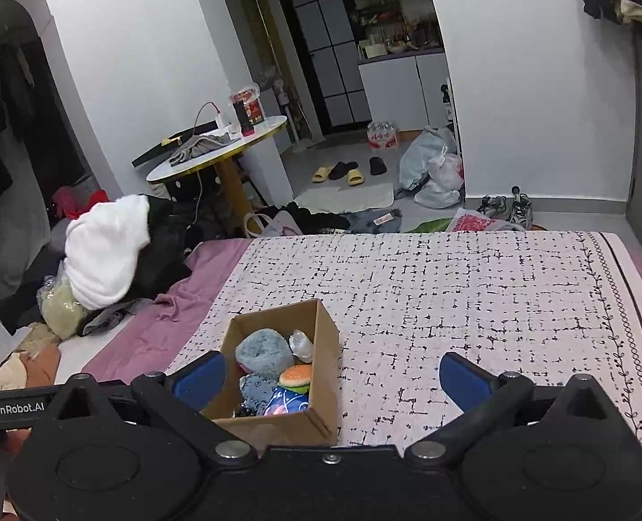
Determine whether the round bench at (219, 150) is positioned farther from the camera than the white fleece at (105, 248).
yes
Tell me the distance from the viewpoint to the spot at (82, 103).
The image puts the spot at (82, 103) at a depth of 1.29 m.
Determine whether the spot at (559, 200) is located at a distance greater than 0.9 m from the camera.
yes
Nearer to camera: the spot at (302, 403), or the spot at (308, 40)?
From the camera's viewpoint, the closer of the spot at (302, 403) and the spot at (308, 40) is the spot at (302, 403).
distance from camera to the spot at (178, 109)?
The spot at (178, 109) has a depth from the camera of 1.79 m.
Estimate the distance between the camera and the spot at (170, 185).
The camera's distance to the spot at (170, 185) comes out to 1.67 m.
